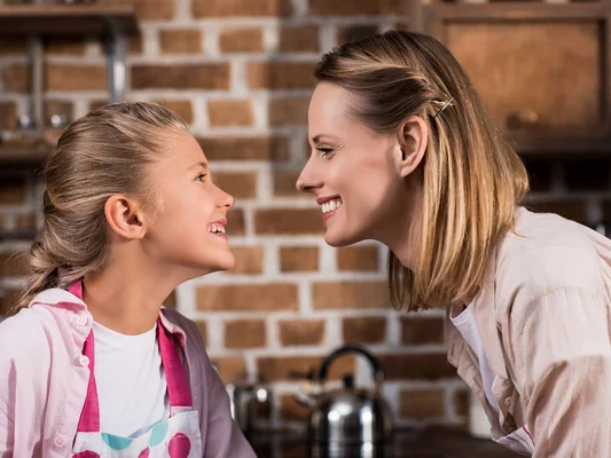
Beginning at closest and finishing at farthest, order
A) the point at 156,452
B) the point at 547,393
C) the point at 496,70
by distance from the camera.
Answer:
the point at 547,393, the point at 156,452, the point at 496,70

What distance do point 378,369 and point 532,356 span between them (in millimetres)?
973

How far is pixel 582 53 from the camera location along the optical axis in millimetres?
2134

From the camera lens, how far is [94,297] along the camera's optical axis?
1423 mm

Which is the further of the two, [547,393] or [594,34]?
[594,34]

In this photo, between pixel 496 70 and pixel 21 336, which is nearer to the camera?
pixel 21 336

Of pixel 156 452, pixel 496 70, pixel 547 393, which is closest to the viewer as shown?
pixel 547 393

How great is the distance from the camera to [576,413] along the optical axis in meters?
1.13

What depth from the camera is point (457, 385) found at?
2321 millimetres

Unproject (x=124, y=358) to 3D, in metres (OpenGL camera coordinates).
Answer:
(-0.29, -0.21, -1.42)

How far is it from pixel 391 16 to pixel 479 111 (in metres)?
1.00

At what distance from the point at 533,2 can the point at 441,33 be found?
0.23 meters

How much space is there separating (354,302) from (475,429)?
1.46 ft

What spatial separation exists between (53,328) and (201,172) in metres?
0.35

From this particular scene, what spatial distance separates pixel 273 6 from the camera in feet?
7.55

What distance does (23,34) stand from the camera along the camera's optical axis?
2.29m

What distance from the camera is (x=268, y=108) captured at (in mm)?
2307

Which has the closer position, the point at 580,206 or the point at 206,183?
the point at 206,183

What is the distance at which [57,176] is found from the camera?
1449 mm

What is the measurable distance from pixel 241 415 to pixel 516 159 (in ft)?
3.24

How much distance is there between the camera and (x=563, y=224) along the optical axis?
128cm

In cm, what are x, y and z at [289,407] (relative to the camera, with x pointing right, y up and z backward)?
(-4, -46, -230)

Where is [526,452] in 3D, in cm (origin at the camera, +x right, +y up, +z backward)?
(35, -35, -141)
